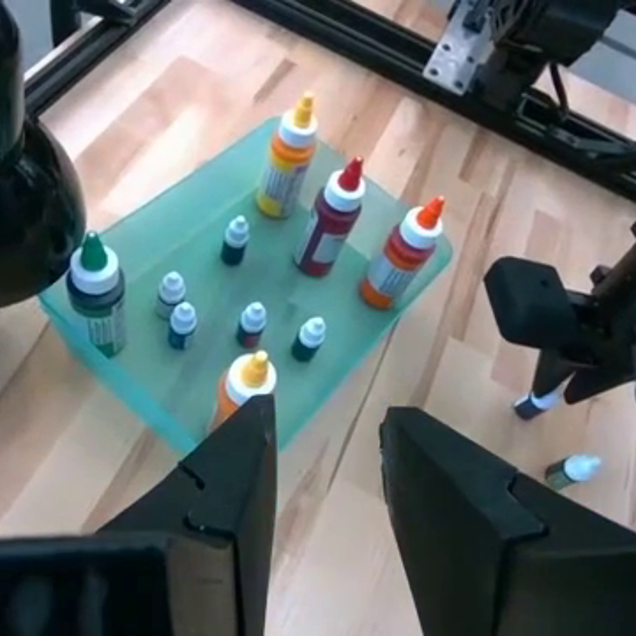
**Question:** Find the left/right offset of the tray at (177, 378) relative to the tips of the gripper. Use millimeters. Return JSON. Use signs: + is right.
**Answer:** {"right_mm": -88}

**Question:** How far should the end effector advance along its axis to be level with the tray at (177, 378)? Use millimeters. Return JSON.
**Answer:** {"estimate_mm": 276}

